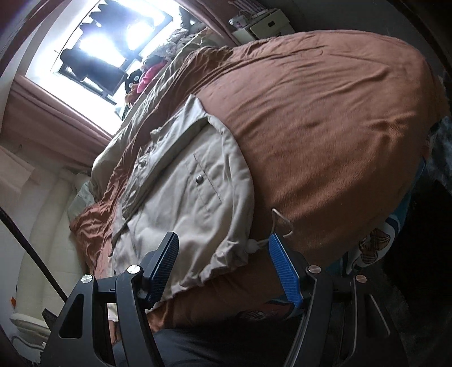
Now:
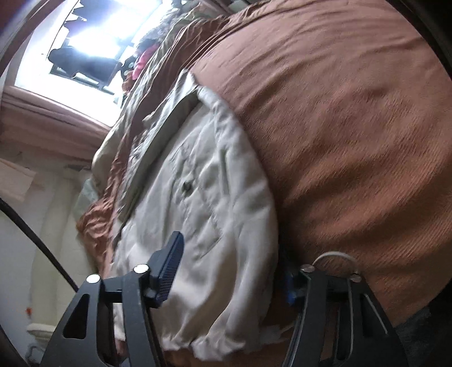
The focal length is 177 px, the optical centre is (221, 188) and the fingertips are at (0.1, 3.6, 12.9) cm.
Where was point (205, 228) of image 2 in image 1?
[212, 200]
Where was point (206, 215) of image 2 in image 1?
[215, 195]
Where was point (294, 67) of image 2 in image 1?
[271, 109]
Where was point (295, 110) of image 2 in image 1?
[267, 136]
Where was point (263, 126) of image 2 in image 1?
[249, 144]
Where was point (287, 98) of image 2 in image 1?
[264, 128]
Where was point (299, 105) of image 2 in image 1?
[270, 133]
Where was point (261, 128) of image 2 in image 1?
[248, 145]
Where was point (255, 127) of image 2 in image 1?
[245, 145]
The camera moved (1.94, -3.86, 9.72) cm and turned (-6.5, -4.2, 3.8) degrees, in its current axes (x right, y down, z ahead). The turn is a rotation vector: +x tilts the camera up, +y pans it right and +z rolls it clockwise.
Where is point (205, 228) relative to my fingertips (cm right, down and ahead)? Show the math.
Same point in image 1: (212, 200)
Lens distortion: small
Corrected for the turn = (212, 200) rotated by (6.5, 4.2, -3.8) degrees = (225, 180)
Shift in y = 180 - 228 = -48 px
Pixels from centre = 180 - 188 = -8 px
Depth = (focal length * move down - pixels from centre * move ahead) / shift = (177 * (-3.86) - (-8) * 9.72) / (-48) = (-683.22 - (-77.76)) / (-48) = -605.46 / (-48) = 12.6 cm
Right of the camera = (x - centre x) * depth / focal length = (205 - 221) * 12.6 / 177 = -1.1 cm
Down from the camera = (y - centre y) * depth / focal length = (228 - 188) * 12.6 / 177 = 2.8 cm
From the fingertips = (right, down, depth) - fingertips = (-1.1, 2.8, 12.6) - (0.1, 3.6, 12.9) = (-1.2, -0.8, -0.3) cm
Between the fingers? yes
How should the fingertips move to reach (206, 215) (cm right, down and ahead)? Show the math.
Same point in image 1: (215, 195)
Lens distortion: small
Corrected for the turn = (215, 195) rotated by (6.5, 4.2, -3.8) degrees = (228, 175)
Shift in y = 175 - 215 = -40 px
Pixels from centre = 175 - 188 = -13 px
Depth = (focal length * move down - pixels from centre * move ahead) / shift = (177 * (-3.86) - (-13) * 9.72) / (-40) = (-683.22 - (-126.36)) / (-40) = -556.86 / (-40) = 13.9 cm
Right of the camera = (x - centre x) * depth / focal length = (206 - 221) * 13.9 / 177 = -1.2 cm
Down from the camera = (y - centre y) * depth / focal length = (215 - 188) * 13.9 / 177 = 2.1 cm
From the fingertips = (right, down, depth) - fingertips = (-1.2, 2.1, 13.9) - (0.1, 3.6, 12.9) = (-1.3, -1.5, 1.0) cm
Between the fingers? maybe
